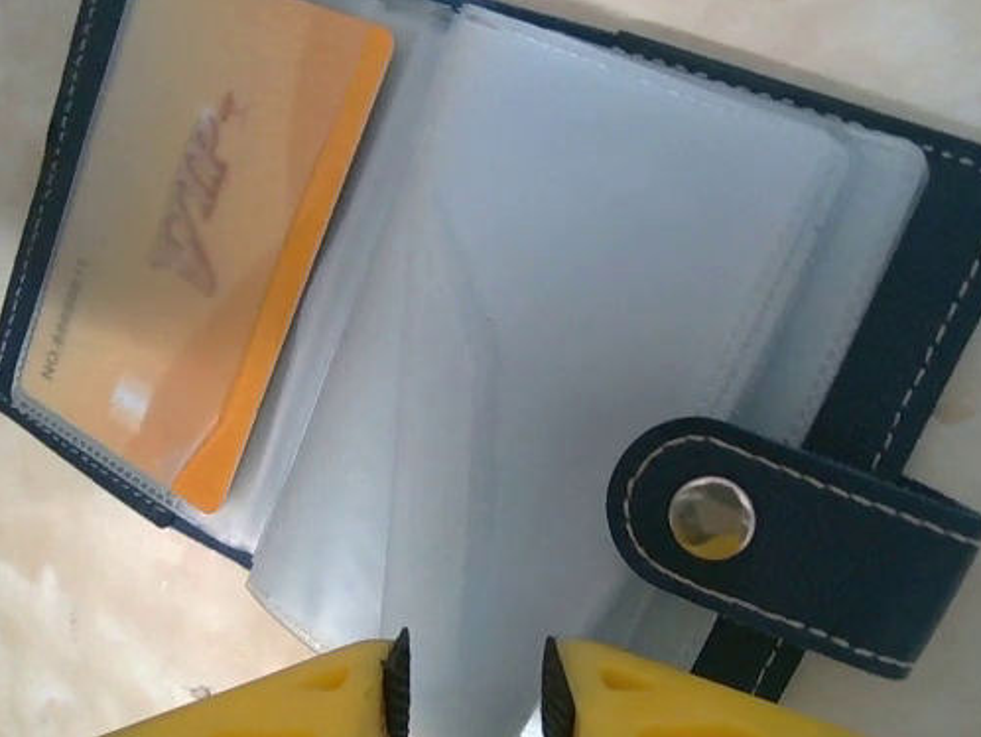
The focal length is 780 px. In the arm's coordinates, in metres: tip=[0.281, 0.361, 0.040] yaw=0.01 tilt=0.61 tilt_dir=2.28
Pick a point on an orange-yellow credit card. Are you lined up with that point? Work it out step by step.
Orange-yellow credit card: pixel (241, 89)
Where the gripper would land if lowered straight down: (517, 642)
Error right in the picture: about -0.050 m
Error up in the picture: about 0.086 m
Picture right, in the arm's axes = (cos(yaw), sin(yaw)) = (cos(0.01), sin(0.01)) = (1.000, 0.010)
Picture up, in the arm's axes = (-sin(yaw), cos(yaw)) = (-0.010, 1.000)
Move = error right * picture right + error up * picture up = -0.050 * (1.000, 0.010) + 0.086 * (-0.010, 1.000) = (-0.051, 0.085) m
Goal = tip + move = (0.281, 0.361) + (-0.051, 0.085) = (0.230, 0.446) m
Length of the move = sqrt((-0.051)^2 + 0.085^2) = 0.099 m
Lined up (within 0.02 m)? 0.099 >= 0.02, so no
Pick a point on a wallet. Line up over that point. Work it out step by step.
Wallet: pixel (463, 306)
Where the gripper would land if lowered straight down: (517, 642)
Error right in the picture: about -0.008 m
Error up in the picture: about 0.046 m
Picture right, in the arm's axes = (cos(yaw), sin(yaw)) = (cos(0.01), sin(0.01)) = (1.000, 0.010)
Picture up, in the arm's axes = (-sin(yaw), cos(yaw)) = (-0.010, 1.000)
Move = error right * picture right + error up * picture up = -0.008 * (1.000, 0.010) + 0.046 * (-0.010, 1.000) = (-0.008, 0.046) m
Goal = tip + move = (0.281, 0.361) + (-0.008, 0.046) = (0.273, 0.407) m
Length of the move = sqrt((-0.008)^2 + 0.046^2) = 0.047 m
Lined up to begin with (within 0.02 m)? 0.047 >= 0.02, so no
